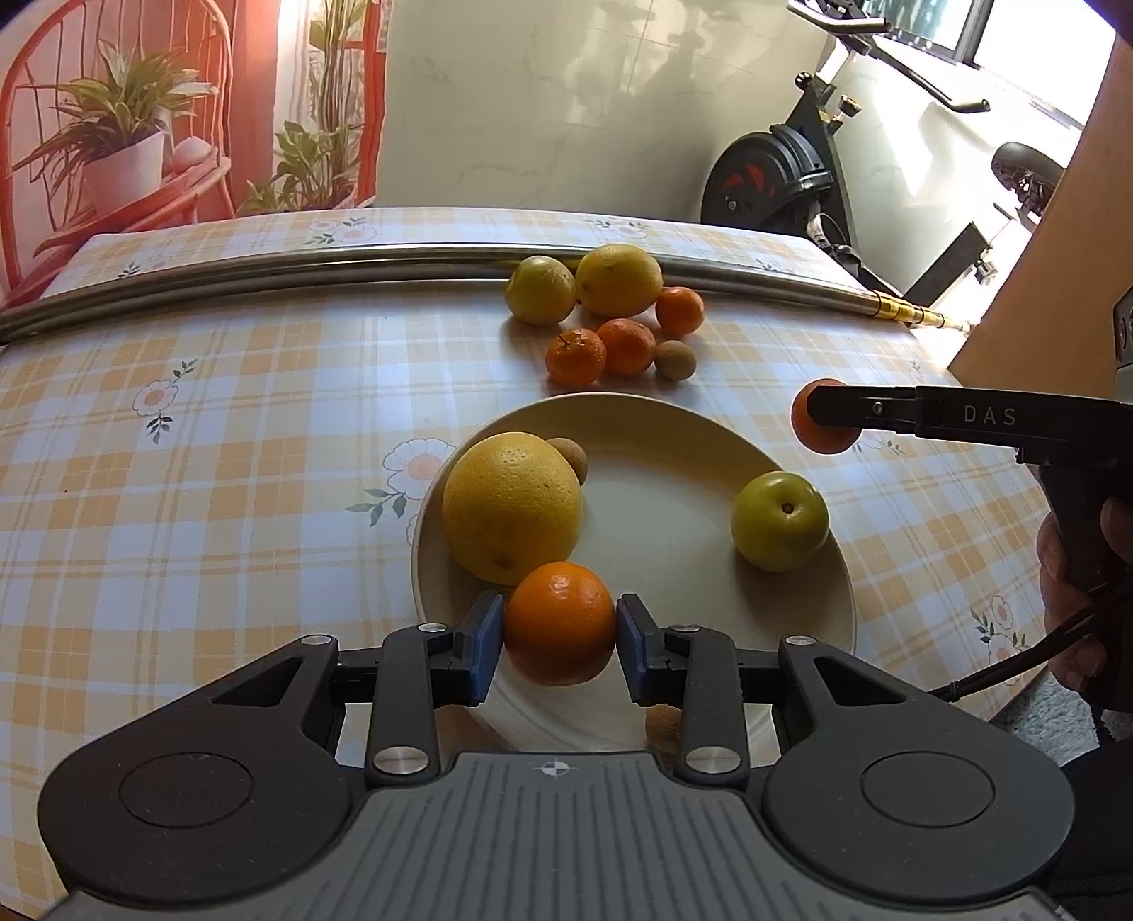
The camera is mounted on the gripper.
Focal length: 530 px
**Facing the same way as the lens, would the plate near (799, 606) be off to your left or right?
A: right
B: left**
A: right

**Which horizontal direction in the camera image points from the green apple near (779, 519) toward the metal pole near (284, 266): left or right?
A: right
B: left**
B: left

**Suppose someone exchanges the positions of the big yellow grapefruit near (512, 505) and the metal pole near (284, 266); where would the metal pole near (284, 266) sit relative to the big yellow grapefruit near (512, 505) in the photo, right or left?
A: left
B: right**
B: right

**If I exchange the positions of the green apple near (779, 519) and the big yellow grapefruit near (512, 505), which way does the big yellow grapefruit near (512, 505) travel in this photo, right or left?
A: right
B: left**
A: right

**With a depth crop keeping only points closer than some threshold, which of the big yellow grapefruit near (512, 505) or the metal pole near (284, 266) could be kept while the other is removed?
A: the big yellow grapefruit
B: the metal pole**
A: the big yellow grapefruit

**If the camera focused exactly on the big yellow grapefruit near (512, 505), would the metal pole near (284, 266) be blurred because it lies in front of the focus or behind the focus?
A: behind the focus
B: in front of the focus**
A: behind the focus

